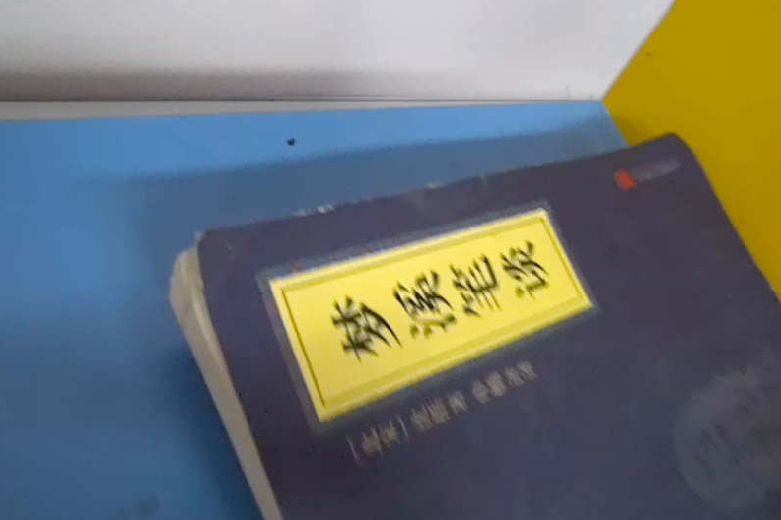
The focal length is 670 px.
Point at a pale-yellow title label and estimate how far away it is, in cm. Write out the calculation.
Position in the image: (391, 314)
Edges: (408, 244), (456, 365)
Apparent size = sqrt((456 - 408)^2 + (365 - 244)^2) = 130 px
True size: about 3.0 cm
Distance = focal length * true size / apparent size = 670 * 3.0 / 130 = 15.5 cm
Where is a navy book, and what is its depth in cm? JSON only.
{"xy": [549, 450], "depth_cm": 16.4}
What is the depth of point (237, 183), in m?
0.199
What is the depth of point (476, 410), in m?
0.158
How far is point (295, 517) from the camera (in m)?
0.133
